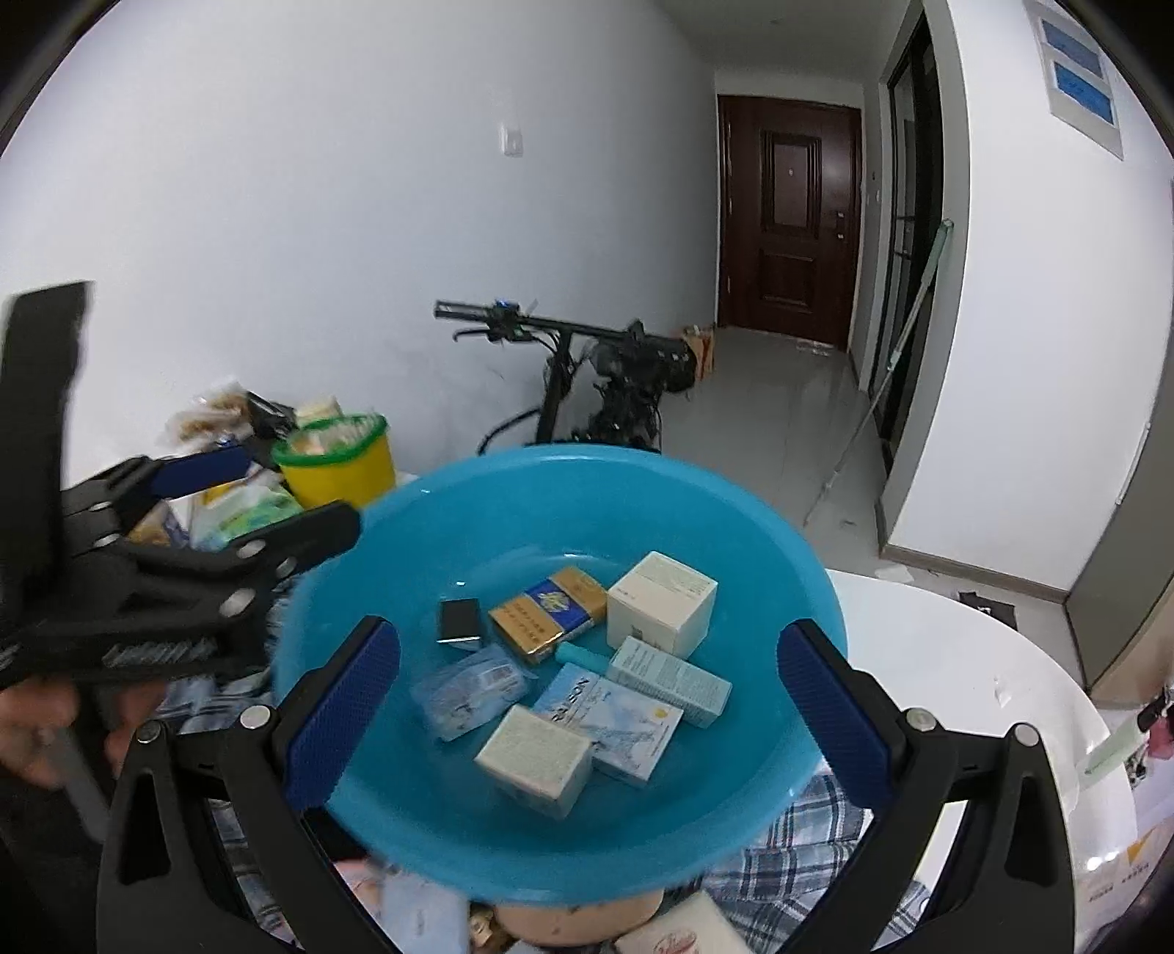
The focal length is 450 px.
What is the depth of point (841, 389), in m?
2.655
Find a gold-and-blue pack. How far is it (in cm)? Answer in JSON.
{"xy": [547, 613], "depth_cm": 33.3}
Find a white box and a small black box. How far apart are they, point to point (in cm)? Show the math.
White box: at (661, 602), depth ≈ 29.1 cm
Small black box: at (461, 622), depth ≈ 31.6 cm
Gap in the image plane ≈ 14.4 cm
Depth gap = 31.6 - 29.1 = 2.5 cm
Straight-line distance = √(gap in the image plane² + depth gap²) = √(14.4² + 2.5²) = 14.6 cm
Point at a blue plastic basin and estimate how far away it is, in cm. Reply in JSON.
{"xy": [742, 529], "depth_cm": 31.4}
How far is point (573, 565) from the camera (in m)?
0.387
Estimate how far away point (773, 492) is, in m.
1.746
